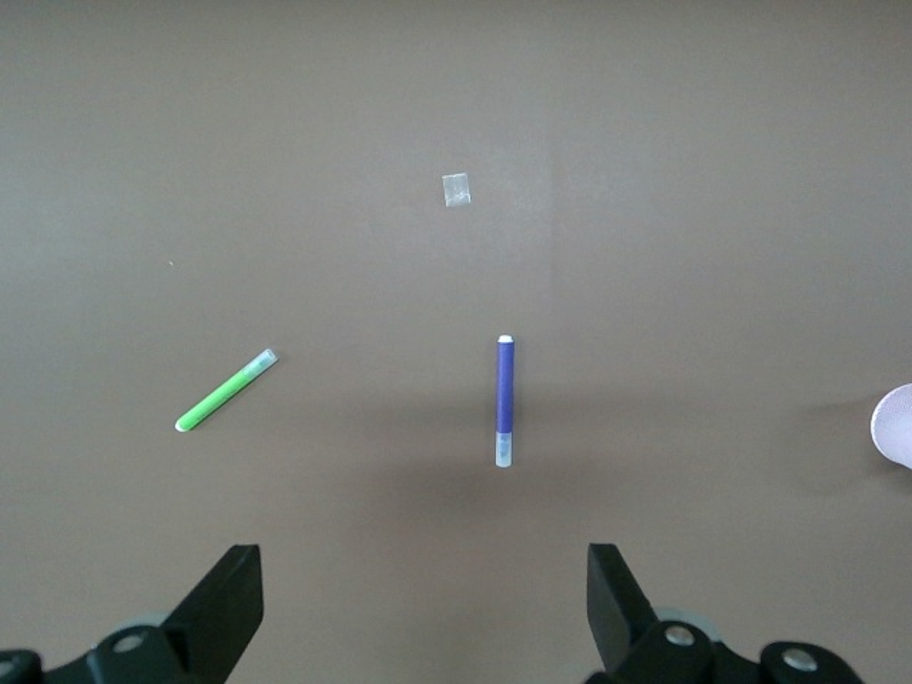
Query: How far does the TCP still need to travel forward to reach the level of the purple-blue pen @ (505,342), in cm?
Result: Approx. 38.6 centimetres.
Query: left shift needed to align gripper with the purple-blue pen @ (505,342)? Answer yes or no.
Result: No
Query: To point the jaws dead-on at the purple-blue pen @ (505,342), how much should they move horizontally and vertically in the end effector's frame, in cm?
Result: Right by 5.4 centimetres, up by 3.4 centimetres.
